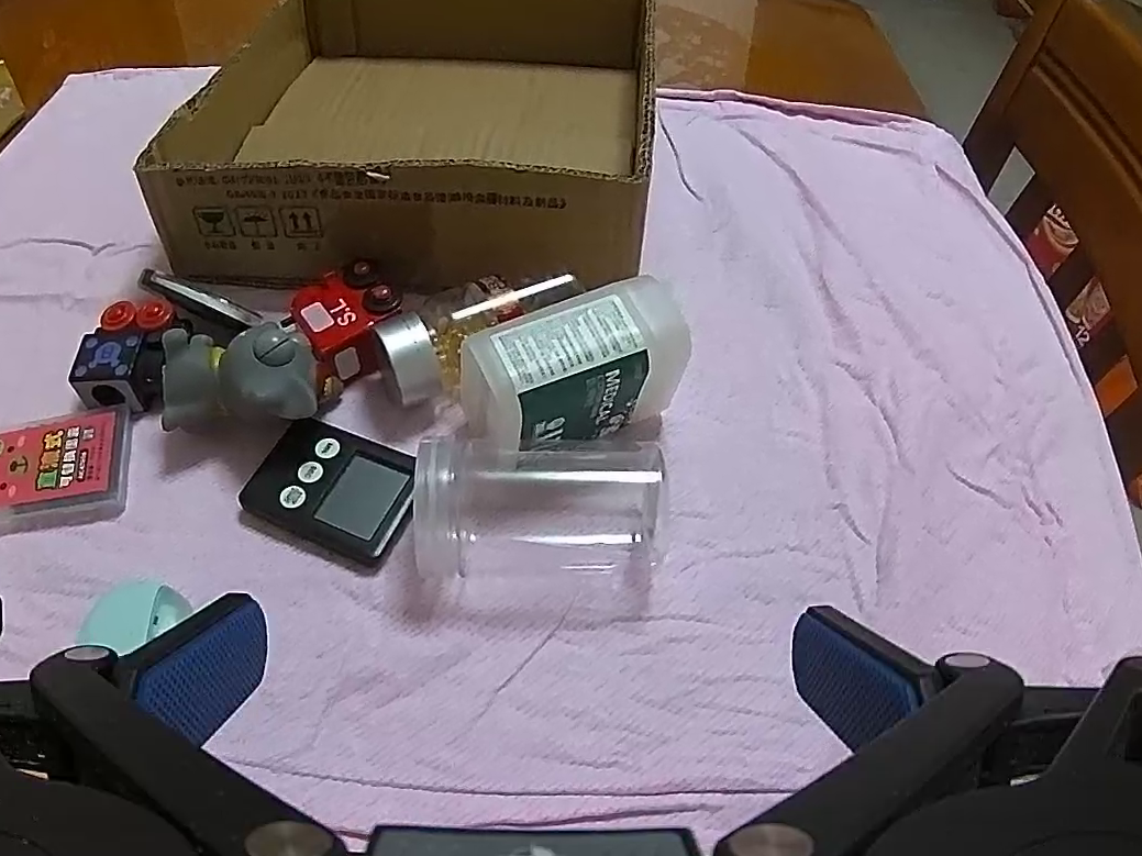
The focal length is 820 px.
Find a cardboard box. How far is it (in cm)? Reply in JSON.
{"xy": [452, 132], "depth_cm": 47.8}
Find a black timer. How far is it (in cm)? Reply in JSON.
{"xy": [336, 489], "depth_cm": 32.6}
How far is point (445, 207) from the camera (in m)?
0.362
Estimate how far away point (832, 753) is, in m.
0.266
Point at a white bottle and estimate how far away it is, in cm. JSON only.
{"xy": [592, 365], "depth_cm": 30.3}
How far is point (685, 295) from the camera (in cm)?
41.3
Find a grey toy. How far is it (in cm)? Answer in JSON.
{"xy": [251, 380], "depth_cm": 31.4}
